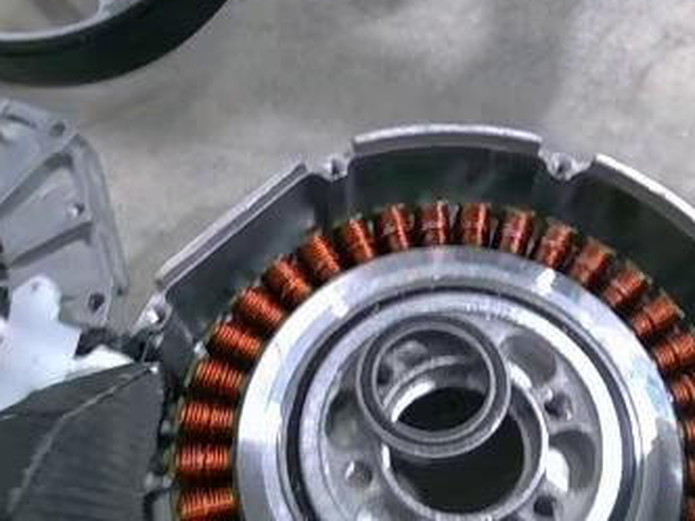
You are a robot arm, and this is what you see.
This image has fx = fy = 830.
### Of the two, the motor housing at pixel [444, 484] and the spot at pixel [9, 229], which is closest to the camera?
The motor housing at pixel [444, 484] sits closer.

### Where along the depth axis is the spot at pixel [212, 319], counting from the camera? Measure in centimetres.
Looks like 12.4 centimetres.

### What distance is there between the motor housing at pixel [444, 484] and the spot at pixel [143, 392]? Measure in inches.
Roughly 1.6 inches in a straight line.

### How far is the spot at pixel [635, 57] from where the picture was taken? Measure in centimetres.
About 17.2 centimetres from the camera.

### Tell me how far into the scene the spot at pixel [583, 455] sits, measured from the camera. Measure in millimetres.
I'd estimate 109 millimetres.

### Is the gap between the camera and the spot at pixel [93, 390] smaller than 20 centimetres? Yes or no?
yes

